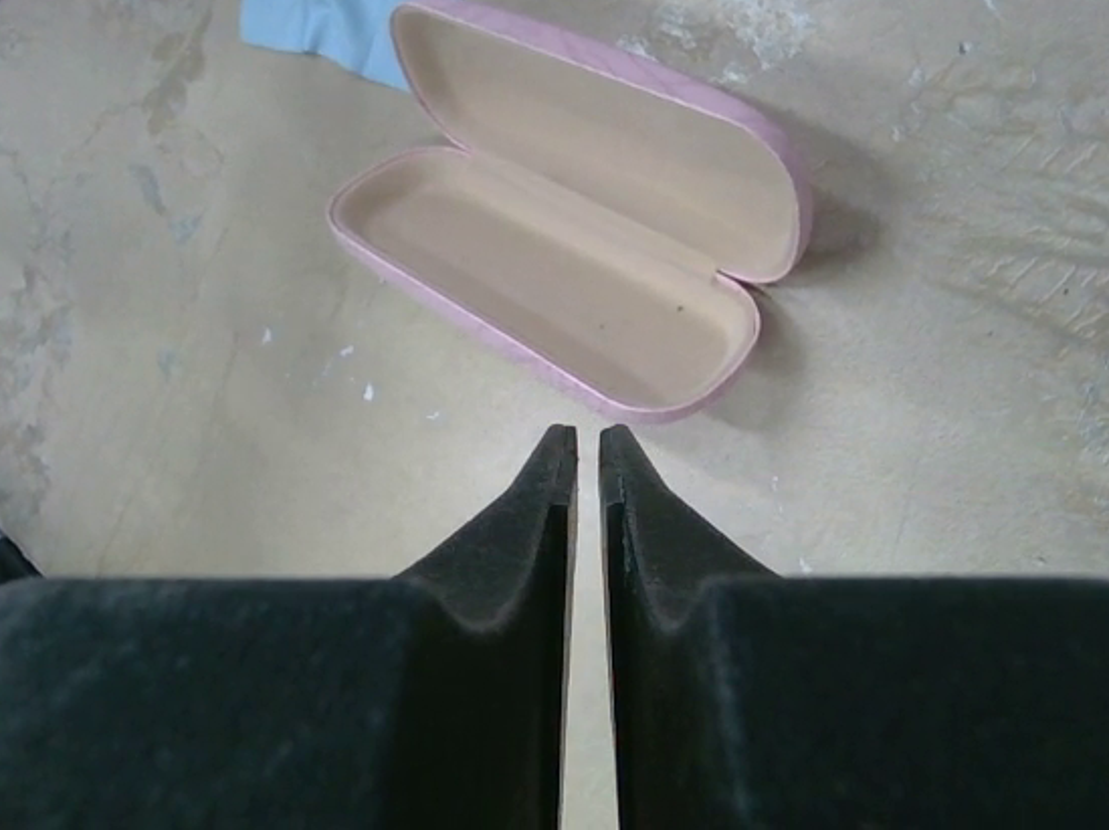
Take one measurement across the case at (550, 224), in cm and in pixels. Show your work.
Actual size ≈ 9.1 cm
Edges: (490, 343), (636, 57)
Size in pixels = √((636 - 490)² + (343 - 57)²) = 321 px
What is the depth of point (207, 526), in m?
0.400
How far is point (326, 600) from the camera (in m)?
0.034
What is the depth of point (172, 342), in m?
0.412
